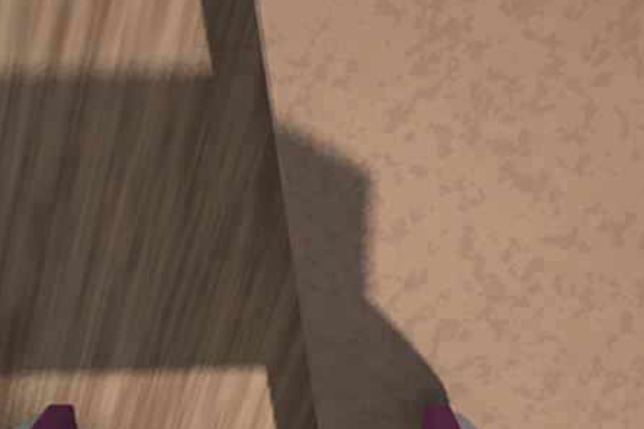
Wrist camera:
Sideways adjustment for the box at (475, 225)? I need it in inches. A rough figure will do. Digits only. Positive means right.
2
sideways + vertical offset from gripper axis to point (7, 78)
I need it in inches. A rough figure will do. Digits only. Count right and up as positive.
(-3, 3)
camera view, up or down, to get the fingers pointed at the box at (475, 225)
up
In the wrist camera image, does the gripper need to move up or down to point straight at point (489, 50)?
up
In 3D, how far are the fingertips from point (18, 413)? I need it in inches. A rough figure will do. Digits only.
4
